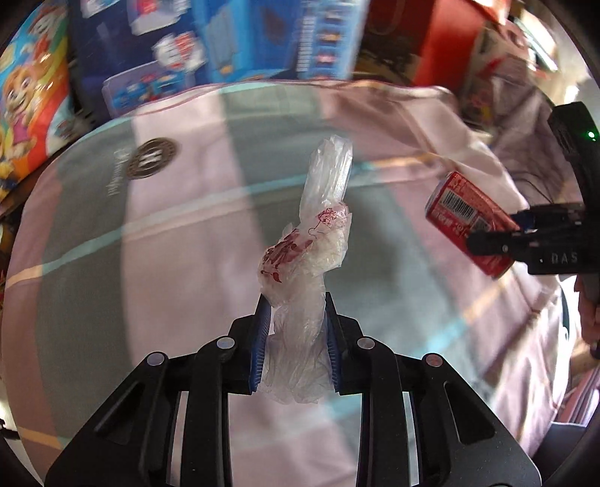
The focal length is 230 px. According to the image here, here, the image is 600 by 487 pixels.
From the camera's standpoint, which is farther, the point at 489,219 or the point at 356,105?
the point at 356,105

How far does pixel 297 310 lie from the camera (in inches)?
4.02

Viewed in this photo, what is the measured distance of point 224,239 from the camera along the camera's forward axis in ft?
0.64

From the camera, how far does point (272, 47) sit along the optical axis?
232 millimetres

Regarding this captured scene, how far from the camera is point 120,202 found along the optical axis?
209 mm

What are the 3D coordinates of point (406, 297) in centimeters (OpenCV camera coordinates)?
(10.1, 4.8, 18.3)

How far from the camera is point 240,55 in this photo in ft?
0.76

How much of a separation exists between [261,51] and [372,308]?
0.34 meters

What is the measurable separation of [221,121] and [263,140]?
0.08 m

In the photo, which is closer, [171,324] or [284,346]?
[284,346]

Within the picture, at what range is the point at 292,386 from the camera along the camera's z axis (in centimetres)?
10.1

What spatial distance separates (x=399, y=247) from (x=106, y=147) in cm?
39.9

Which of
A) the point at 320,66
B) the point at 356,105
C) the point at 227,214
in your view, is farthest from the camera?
the point at 356,105

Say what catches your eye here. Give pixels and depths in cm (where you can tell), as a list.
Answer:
- crumpled clear plastic bag (318, 232)
- round dark badge (152, 156): 25.0 cm
- can (461, 209)
- red box (443, 38)

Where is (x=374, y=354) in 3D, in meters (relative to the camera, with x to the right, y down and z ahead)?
(0.029, 0.039, 0.071)

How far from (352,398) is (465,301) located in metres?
0.15

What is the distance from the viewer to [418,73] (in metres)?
0.38

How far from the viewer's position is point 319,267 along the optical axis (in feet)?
0.36
